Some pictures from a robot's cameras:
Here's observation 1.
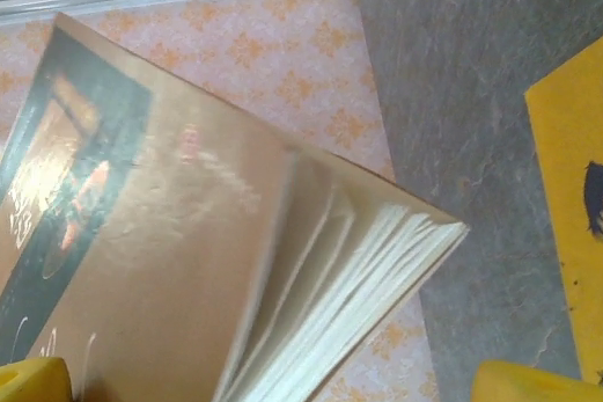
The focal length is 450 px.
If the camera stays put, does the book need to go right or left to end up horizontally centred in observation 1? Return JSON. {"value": "left"}
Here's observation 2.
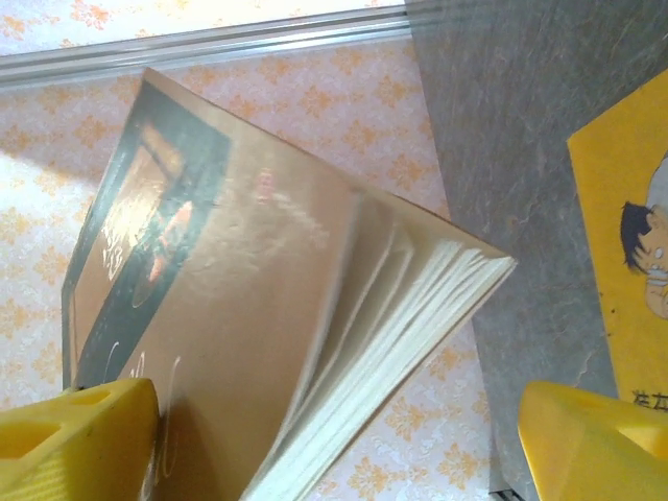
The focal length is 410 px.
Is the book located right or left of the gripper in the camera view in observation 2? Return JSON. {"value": "right"}
